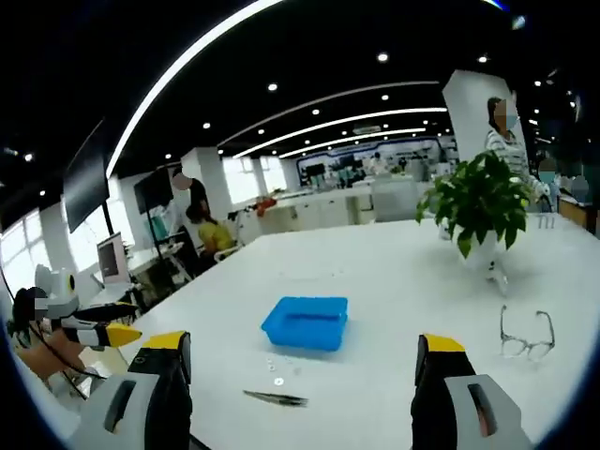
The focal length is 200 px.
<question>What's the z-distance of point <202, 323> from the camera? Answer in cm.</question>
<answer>Approx. 48.4 centimeters.</answer>
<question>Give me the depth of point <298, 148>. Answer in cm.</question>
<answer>Approx. 506.5 centimeters.</answer>
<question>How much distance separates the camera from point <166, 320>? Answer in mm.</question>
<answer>Approx. 511 millimeters.</answer>
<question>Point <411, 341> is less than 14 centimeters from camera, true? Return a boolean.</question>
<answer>False</answer>
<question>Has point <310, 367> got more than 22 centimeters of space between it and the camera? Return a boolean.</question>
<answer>True</answer>
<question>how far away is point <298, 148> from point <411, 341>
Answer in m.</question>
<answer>Approx. 5.486 meters.</answer>
